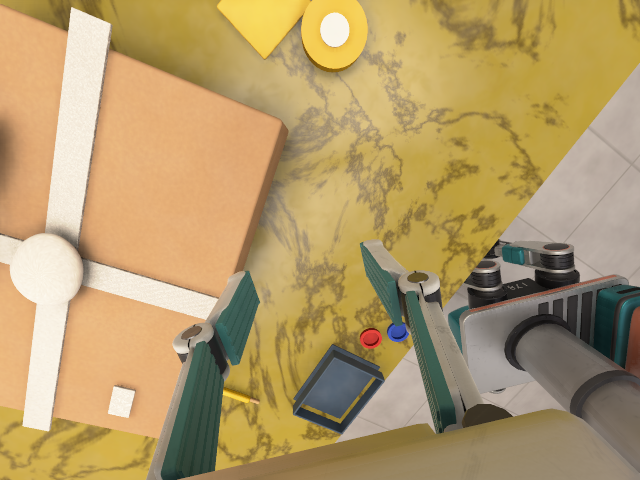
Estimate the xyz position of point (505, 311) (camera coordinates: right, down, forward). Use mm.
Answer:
(526, 203, 813)

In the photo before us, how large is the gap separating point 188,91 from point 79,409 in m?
0.446

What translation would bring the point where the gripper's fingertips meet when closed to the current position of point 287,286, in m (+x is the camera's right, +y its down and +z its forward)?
(-0.054, 0.060, 0.364)

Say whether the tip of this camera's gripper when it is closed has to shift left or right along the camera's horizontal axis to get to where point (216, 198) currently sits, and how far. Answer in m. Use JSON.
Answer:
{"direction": "left", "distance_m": 0.109}

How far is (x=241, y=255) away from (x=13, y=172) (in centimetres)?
24.7

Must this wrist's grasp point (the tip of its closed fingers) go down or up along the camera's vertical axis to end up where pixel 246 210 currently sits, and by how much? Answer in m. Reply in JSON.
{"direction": "up", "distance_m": 0.060}

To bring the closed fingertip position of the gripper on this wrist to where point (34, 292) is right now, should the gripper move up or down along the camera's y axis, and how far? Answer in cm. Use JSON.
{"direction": "down", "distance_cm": 3.0}

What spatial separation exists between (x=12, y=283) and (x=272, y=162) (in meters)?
0.336

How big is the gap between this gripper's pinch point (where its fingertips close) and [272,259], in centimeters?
35.5

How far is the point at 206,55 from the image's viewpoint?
41.5 cm

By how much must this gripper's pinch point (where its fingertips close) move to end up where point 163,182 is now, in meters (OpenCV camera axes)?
(-0.164, -0.089, 0.141)

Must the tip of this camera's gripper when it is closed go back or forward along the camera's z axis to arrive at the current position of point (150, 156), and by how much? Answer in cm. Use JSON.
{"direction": "forward", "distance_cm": 13.3}

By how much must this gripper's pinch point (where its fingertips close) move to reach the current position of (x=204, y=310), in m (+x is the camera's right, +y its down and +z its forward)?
(-0.137, 0.061, 0.187)

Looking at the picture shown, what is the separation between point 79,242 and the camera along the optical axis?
32.6 centimetres

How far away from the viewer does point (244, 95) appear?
43.4 centimetres

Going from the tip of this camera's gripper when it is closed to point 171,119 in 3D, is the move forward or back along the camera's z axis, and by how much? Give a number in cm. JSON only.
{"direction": "forward", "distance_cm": 12.3}

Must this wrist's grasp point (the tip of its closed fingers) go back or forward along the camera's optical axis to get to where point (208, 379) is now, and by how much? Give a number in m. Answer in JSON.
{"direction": "back", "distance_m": 0.062}

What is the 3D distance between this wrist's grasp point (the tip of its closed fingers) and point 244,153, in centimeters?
19.7

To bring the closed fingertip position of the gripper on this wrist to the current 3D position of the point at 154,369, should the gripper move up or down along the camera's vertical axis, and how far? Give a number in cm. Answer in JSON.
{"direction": "down", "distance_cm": 14.7}

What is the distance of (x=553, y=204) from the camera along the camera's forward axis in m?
1.315
